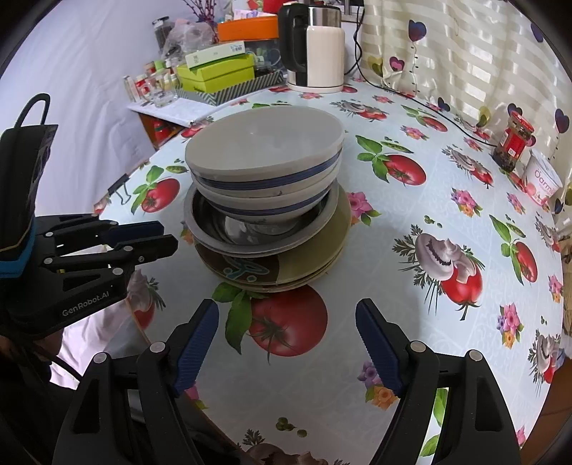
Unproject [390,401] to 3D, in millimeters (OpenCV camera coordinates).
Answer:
(84, 126, 128)

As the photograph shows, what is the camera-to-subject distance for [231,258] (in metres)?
0.170

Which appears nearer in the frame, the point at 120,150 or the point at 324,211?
the point at 324,211

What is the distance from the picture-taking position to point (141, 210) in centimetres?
26.2

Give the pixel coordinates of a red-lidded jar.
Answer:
(513,141)

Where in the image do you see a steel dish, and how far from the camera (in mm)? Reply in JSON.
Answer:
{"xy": [200, 229], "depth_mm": 155}

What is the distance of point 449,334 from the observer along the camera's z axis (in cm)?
14.8

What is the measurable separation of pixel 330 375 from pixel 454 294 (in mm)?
145

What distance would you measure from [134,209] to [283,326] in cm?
26.7

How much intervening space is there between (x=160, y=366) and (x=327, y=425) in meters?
0.138

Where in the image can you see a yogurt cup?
(543, 179)

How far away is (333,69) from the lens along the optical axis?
1.255 feet

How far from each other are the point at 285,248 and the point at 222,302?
0.291 feet

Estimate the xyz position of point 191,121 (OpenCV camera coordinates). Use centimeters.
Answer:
(-20.9, -27.1, 40.5)

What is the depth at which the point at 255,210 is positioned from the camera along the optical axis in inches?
4.96

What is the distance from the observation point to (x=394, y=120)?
0.348 m

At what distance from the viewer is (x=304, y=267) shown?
0.163 metres

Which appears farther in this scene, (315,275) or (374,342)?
(315,275)

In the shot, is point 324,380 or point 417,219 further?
point 417,219

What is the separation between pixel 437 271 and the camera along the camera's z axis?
18.3 cm
